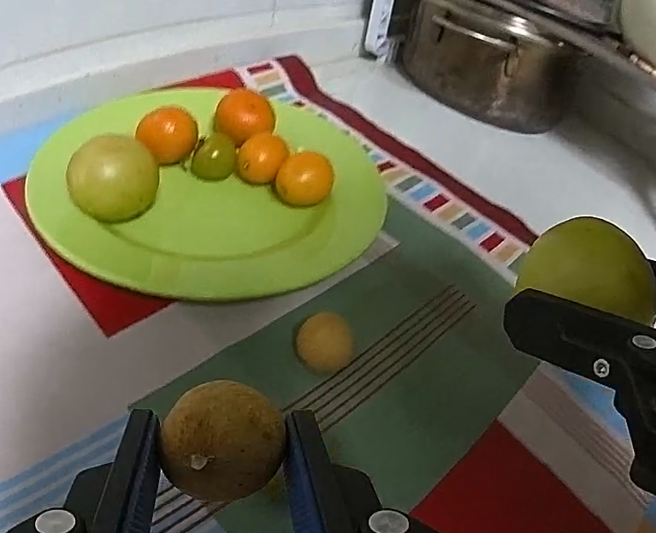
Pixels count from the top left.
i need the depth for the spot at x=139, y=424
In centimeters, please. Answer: 10.1 centimeters
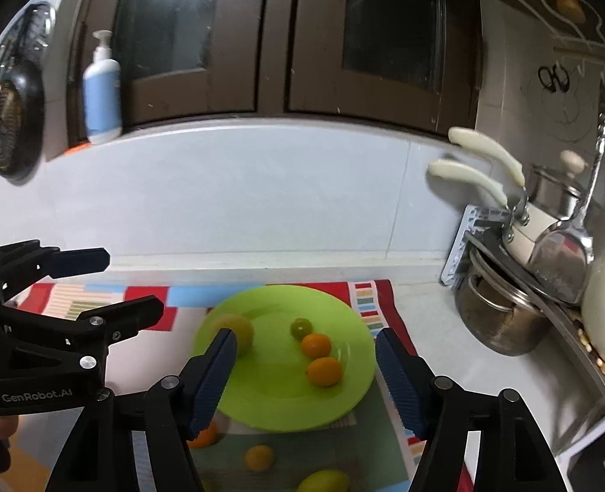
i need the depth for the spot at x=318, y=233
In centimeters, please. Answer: 38.1 centimeters
